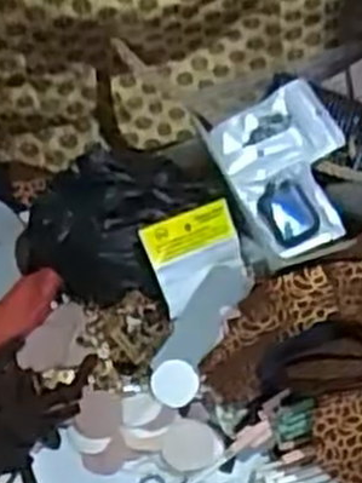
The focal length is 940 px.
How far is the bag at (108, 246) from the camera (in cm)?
73.2
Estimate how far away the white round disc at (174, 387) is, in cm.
70.3
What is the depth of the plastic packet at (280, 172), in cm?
77.3
